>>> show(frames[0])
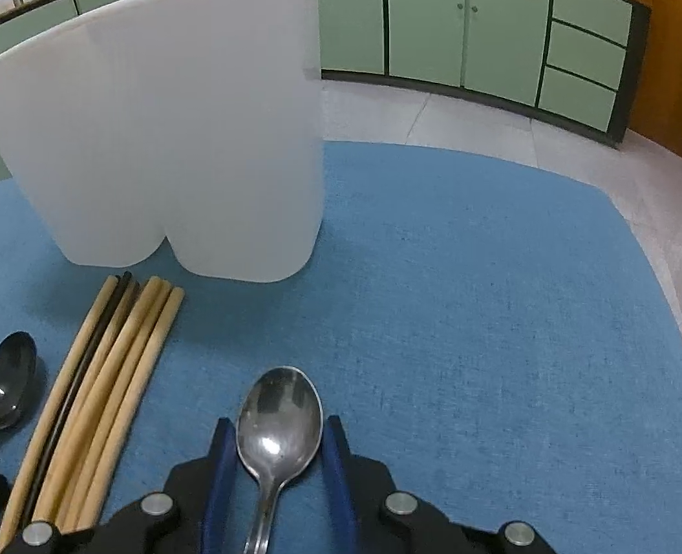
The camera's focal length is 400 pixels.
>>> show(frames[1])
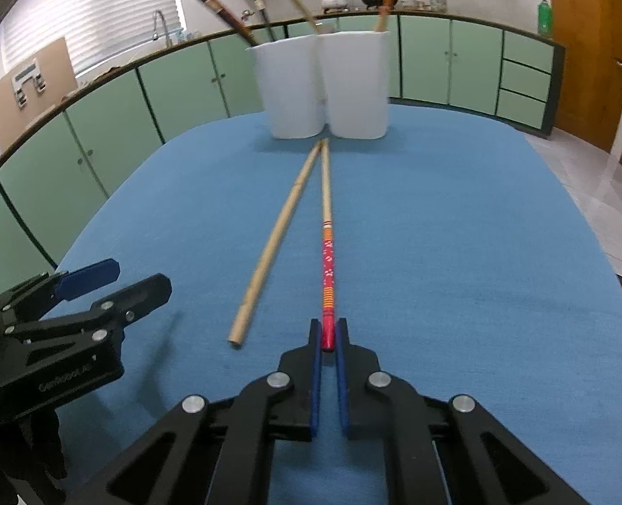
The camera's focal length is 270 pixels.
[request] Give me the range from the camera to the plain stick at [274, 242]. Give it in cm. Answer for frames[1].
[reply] About 18.4 cm.
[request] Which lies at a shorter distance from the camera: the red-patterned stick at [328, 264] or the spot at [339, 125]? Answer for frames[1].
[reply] The red-patterned stick at [328, 264].
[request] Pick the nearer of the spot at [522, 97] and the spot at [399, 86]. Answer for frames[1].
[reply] The spot at [522, 97].
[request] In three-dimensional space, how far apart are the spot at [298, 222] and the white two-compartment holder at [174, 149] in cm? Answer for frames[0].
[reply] About 5.7 cm.
